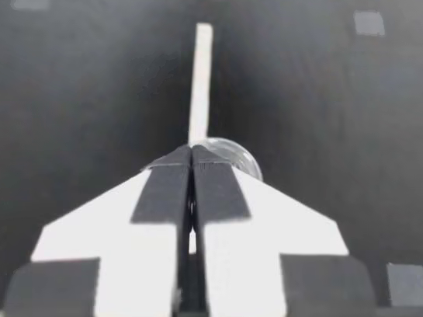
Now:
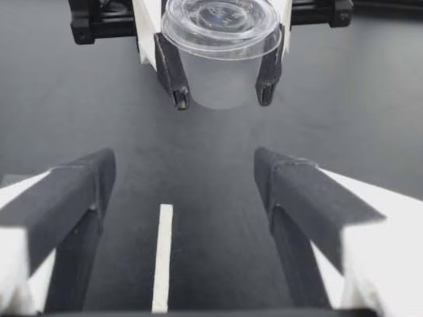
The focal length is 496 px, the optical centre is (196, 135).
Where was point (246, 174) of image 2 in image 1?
out of view
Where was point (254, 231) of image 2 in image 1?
[304, 54]
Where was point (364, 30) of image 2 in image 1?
out of view
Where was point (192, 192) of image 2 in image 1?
[233, 8]
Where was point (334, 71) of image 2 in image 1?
out of view
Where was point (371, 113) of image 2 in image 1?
out of view
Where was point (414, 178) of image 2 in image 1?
out of view
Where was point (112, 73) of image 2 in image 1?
out of view
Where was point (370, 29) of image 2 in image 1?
out of view
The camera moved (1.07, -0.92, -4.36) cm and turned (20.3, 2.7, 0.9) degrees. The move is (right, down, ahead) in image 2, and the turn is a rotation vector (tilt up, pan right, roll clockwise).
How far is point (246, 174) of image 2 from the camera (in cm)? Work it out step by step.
Same point in image 1: out of view, so can't triangulate
Depth ≈ 38.1 cm
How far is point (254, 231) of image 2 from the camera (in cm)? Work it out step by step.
Same point in image 1: (304, 54)
Lens distortion: small
Corrected for the turn = (304, 54) rotated by (-20.3, -2.7, -0.9) degrees = (280, 230)
Shift in x = 280 − 254 = 26 px
Pixels from centre = 280 − 196 = 84 px
Depth = (focal length × move right − pixels from centre × move ahead) ÷ shift = (496 × 1.07 − 84 × (-4.36)) ÷ 26 = (530.72 − (-366.24)) ÷ 26 = 896.96 ÷ 26 = 34.5 cm
